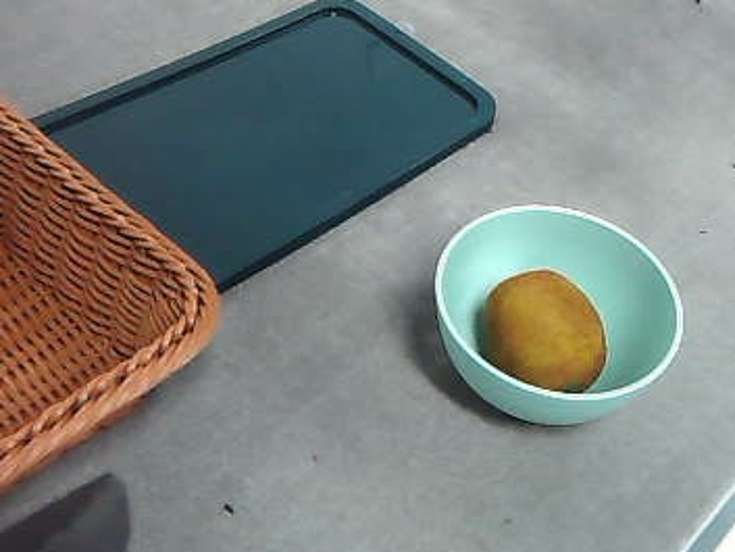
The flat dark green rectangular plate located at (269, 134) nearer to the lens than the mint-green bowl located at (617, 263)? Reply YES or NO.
NO
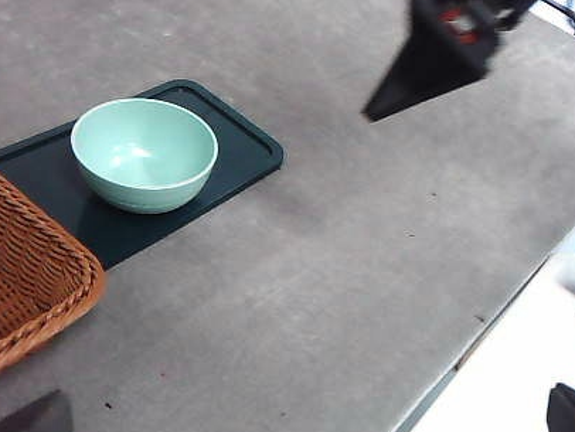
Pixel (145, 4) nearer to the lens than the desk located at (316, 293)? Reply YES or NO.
NO
